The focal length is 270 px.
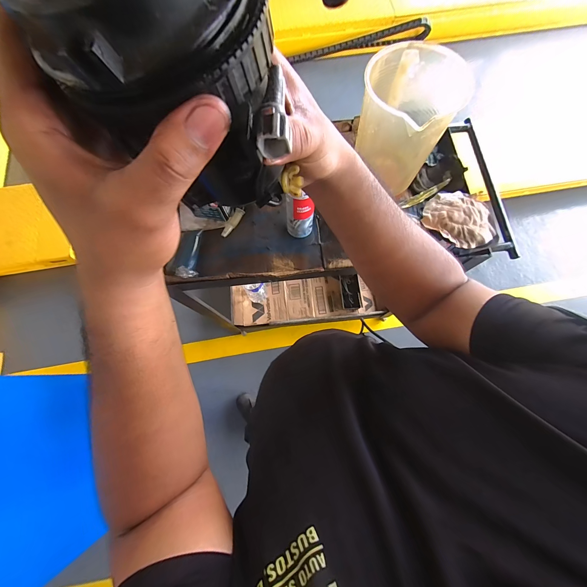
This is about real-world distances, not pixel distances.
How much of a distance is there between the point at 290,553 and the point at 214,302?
4.123ft

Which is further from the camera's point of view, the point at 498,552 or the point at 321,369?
the point at 321,369

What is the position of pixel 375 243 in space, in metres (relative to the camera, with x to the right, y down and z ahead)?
(0.086, -0.053, 0.286)

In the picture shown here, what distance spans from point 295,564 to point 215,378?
130.8cm

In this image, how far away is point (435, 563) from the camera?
0.468 ft

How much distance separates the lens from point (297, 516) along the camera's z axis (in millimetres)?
192

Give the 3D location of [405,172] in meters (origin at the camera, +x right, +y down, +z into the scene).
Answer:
(0.284, -0.308, 0.690)

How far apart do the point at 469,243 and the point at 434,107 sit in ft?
1.03

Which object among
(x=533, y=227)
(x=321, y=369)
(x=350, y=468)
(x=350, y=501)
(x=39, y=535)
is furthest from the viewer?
(x=533, y=227)

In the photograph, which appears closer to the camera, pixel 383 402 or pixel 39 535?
pixel 383 402

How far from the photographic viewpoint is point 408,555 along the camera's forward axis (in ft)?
0.49

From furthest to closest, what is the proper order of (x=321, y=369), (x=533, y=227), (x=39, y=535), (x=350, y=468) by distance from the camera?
(x=533, y=227)
(x=39, y=535)
(x=321, y=369)
(x=350, y=468)

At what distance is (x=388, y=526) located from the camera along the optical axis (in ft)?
0.55

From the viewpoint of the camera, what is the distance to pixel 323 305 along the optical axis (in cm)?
142.7

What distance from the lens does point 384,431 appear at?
0.722ft

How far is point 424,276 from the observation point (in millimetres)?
303

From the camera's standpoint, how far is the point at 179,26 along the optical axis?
0.09m

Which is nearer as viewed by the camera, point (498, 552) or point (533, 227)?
point (498, 552)

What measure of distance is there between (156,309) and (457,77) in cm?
69.3

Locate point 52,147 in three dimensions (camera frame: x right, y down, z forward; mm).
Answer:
(-108, -66, 122)

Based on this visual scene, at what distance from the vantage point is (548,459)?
155 millimetres

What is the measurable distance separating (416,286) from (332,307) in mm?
1136

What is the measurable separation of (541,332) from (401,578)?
0.21 m
